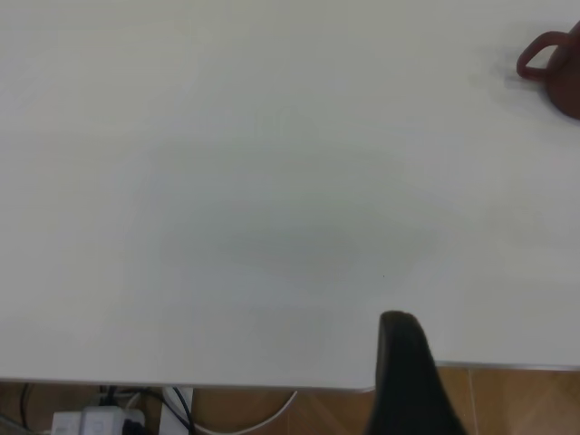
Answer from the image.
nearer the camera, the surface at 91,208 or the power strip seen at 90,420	The surface at 91,208
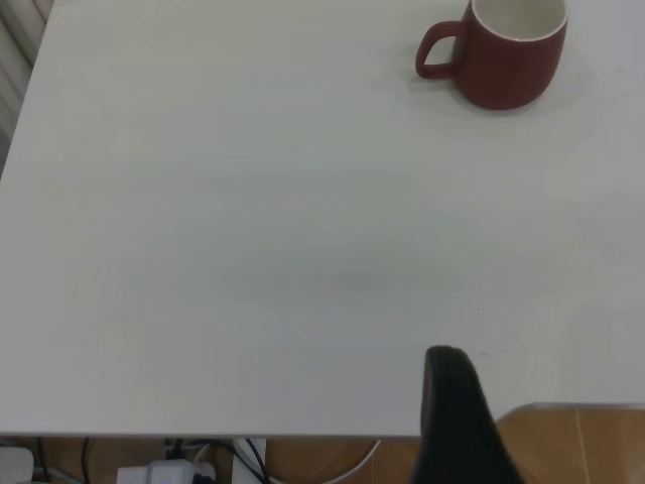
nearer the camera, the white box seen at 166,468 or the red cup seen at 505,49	The red cup
